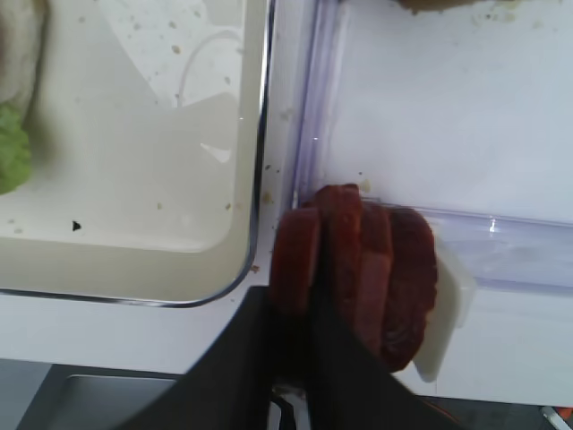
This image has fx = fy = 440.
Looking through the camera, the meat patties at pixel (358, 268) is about 0.127 meters away.
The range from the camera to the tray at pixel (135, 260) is 0.183 meters.
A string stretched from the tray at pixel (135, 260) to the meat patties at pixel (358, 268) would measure 0.101 meters.
